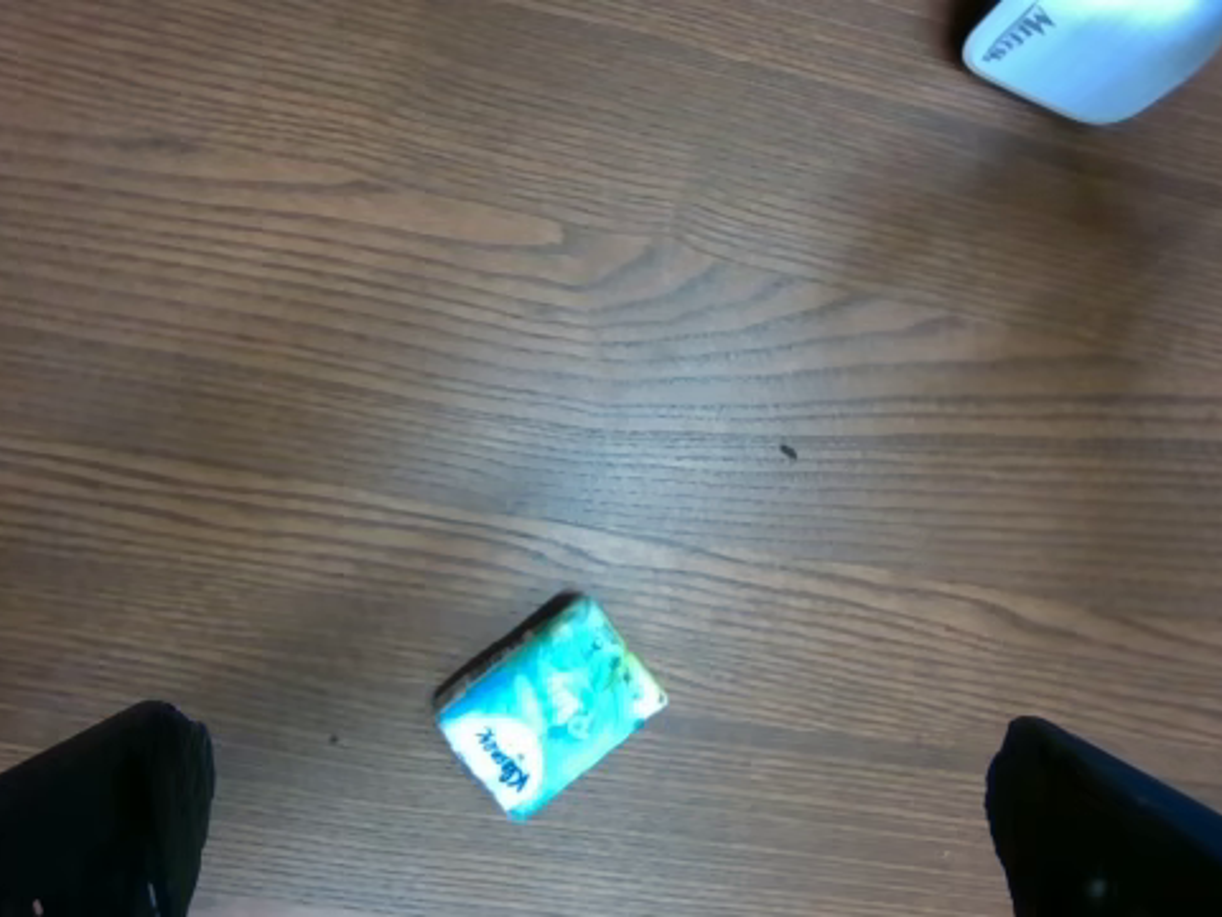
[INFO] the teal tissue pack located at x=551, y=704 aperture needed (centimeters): 7.3
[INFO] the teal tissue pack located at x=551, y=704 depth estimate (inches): 12.2
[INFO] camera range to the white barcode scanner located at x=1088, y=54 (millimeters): 343
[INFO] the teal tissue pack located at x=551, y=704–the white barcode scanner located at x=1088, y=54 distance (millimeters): 345
